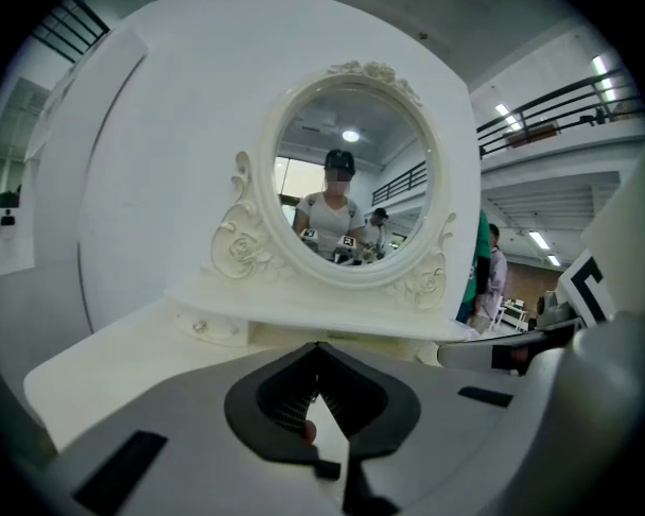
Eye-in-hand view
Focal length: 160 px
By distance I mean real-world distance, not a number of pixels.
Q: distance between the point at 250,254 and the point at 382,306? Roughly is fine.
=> About 366mm.
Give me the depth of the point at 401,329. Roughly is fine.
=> About 308mm.
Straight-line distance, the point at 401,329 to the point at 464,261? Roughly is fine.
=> About 410mm.
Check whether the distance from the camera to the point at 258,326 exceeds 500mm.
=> No.
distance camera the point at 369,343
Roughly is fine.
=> About 394mm.
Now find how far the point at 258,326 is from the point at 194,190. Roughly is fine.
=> About 381mm.
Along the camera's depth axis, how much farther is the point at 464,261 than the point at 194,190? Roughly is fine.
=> About 154mm.
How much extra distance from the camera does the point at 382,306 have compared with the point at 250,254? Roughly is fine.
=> About 62mm.
